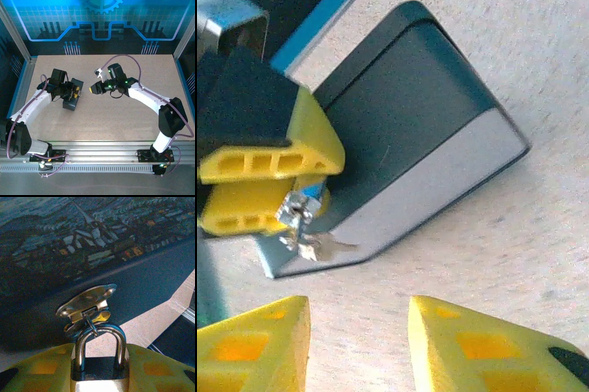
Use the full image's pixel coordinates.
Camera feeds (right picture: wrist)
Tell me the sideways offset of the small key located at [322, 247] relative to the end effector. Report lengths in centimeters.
Left by 1.8 centimeters.
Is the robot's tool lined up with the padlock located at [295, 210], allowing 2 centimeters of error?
No.
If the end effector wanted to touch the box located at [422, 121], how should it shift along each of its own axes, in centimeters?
Right by 3.1 centimeters, up by 2.7 centimeters, forward by 9.2 centimeters.
